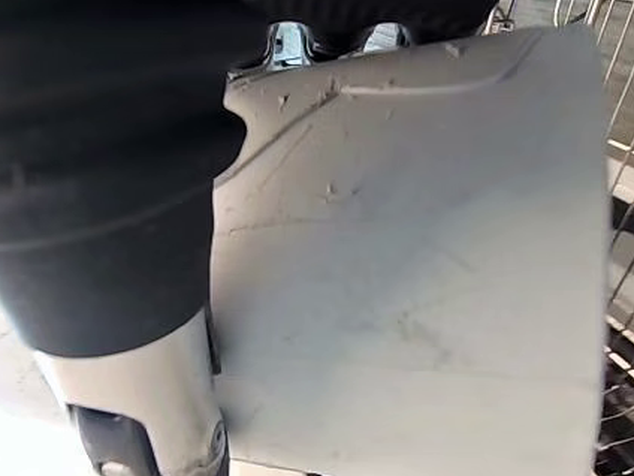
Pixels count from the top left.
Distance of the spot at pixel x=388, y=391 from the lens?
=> About 0.077 metres from the camera.
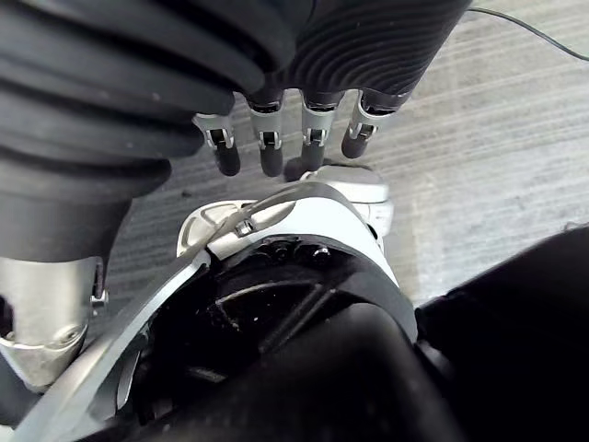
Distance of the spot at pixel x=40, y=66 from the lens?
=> About 0.042 metres from the camera.
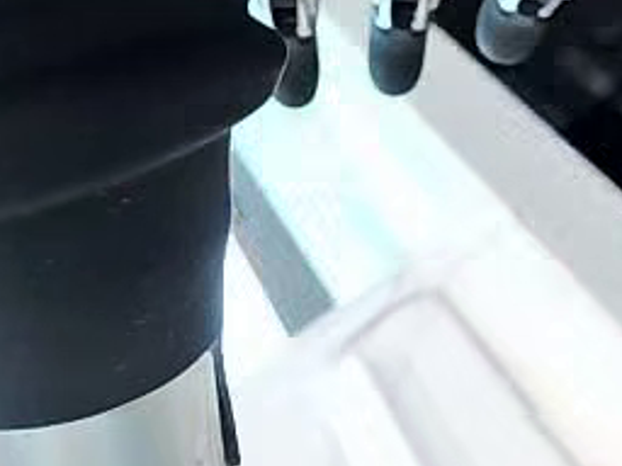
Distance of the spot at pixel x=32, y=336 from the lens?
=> About 0.061 metres from the camera.
